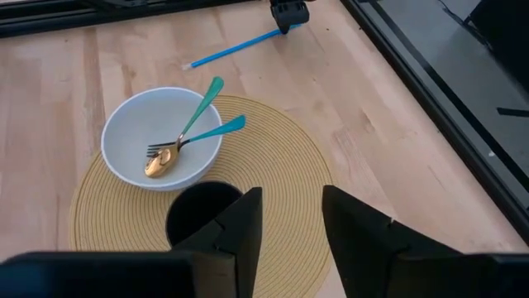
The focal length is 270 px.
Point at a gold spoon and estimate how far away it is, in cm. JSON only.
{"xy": [164, 158], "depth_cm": 36.9}
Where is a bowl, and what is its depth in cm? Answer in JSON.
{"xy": [147, 121], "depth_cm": 38.3}
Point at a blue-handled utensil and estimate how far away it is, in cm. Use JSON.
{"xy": [235, 124], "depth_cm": 32.9}
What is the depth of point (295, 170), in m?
0.41
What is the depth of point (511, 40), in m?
1.73
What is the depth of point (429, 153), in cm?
44.0
